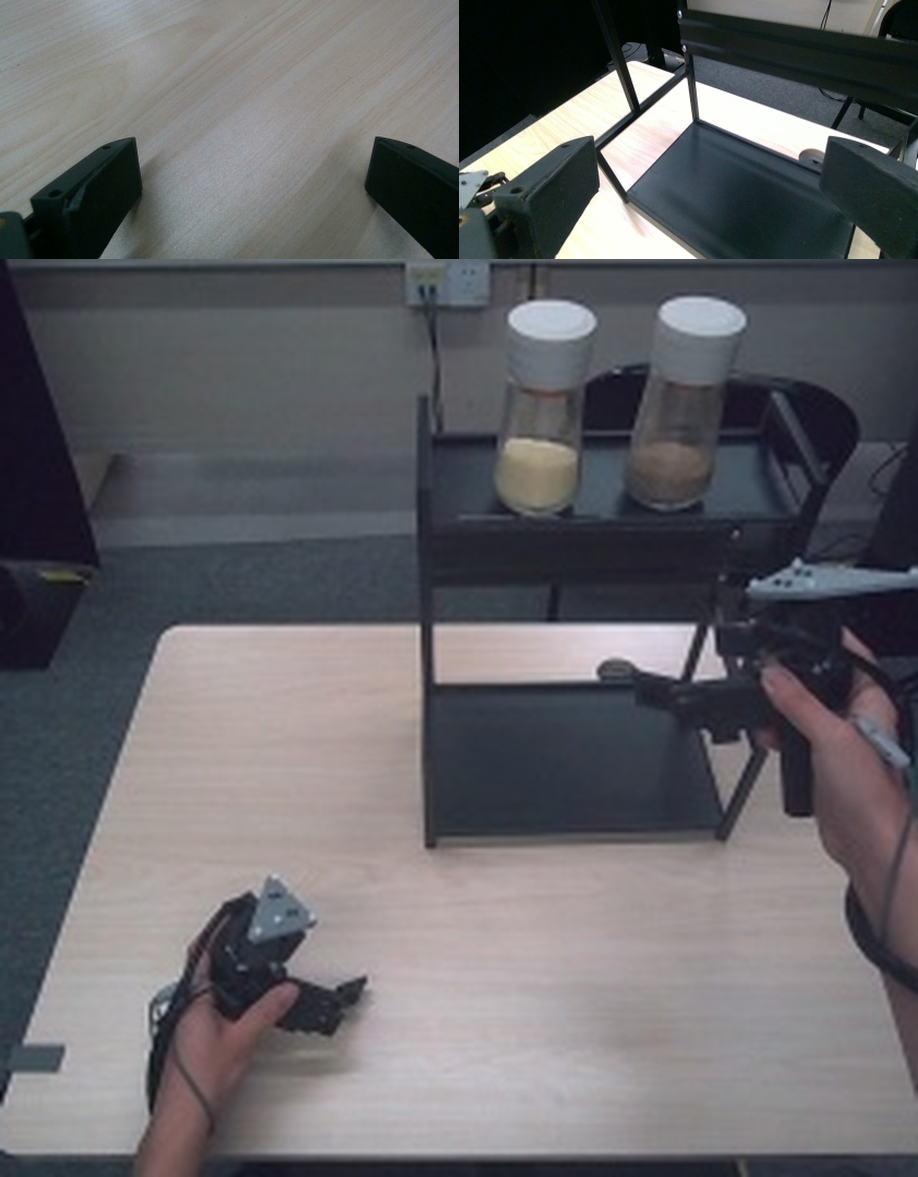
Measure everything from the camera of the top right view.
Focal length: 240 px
Say whether the disc near (812, 157) is located less than 50cm from the camera that shot this. Return a boolean. True
Need to know if pixel (550, 39) is further from the camera than pixel (580, 63). Return a boolean. False
Ranking pixel (532, 91) and pixel (715, 147) by distance from the camera, which comes out farther? Tell me briefly. Pixel (532, 91) is the more distant one.
Tell me the distance between the camera and pixel (495, 111). (in cm) A rough figure will do. Tell me briefly. 115cm or so.
How far does pixel (524, 147) lie from the point of view of this shot? (in cm) A rough figure will do. Tell me briefly. 47cm or so.
How far would I have to move to get from the disc near (812, 157) to pixel (524, 147) in a straight line? (in cm) A rough figure will do. Tell me briefly. Roughly 53cm in a straight line.
